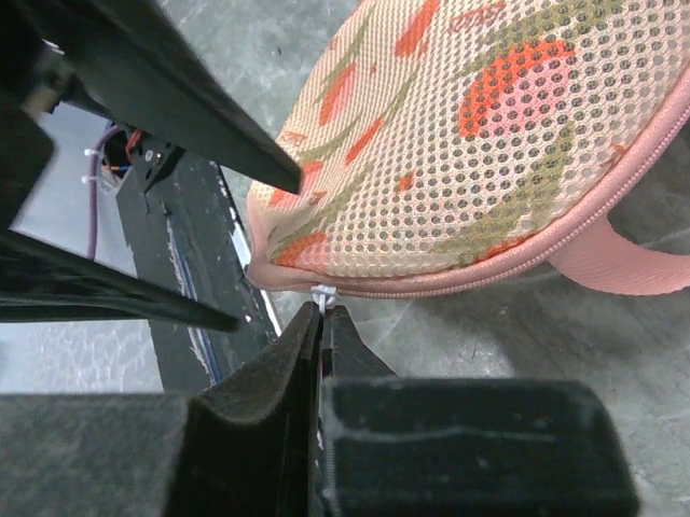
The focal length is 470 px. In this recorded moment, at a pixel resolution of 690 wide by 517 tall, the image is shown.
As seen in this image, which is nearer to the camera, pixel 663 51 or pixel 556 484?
pixel 556 484

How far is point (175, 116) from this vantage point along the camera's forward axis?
0.448 feet

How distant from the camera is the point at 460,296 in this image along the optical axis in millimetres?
198

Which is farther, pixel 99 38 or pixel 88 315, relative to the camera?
pixel 88 315

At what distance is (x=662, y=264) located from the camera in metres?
0.146

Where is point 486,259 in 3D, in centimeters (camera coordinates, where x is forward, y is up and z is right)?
(11.4, 0.0, 3.4)

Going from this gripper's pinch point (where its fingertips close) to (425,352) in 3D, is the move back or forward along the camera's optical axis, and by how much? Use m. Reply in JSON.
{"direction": "forward", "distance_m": 0.055}

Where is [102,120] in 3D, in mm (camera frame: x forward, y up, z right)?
(498, 149, -261)

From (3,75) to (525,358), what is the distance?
0.622 feet

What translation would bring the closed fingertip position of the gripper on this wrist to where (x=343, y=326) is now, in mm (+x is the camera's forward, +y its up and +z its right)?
(-32, 1, 6)

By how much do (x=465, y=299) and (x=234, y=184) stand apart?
7.48 inches

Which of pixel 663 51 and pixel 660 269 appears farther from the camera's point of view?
pixel 660 269

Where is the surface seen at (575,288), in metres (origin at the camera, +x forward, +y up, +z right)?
(0.169, -0.011, 0.083)

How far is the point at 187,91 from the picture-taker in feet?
0.400

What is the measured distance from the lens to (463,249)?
0.114 metres

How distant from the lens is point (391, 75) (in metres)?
0.156

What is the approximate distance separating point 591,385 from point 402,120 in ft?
0.363

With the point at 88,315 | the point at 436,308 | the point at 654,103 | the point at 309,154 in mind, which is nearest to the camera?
the point at 654,103

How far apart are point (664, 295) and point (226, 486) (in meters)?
0.158

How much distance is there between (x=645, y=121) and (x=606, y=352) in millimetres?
89

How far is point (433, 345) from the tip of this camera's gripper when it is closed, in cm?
7.2

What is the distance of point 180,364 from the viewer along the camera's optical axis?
316 mm

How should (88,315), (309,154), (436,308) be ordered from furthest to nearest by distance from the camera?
(436,308) > (309,154) > (88,315)

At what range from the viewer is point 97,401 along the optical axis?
0.109 feet

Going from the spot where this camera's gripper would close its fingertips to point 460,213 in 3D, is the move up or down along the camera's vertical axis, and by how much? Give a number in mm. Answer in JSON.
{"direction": "up", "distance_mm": 29}

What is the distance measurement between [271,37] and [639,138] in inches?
11.07

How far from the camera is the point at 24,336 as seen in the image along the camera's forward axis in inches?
21.56
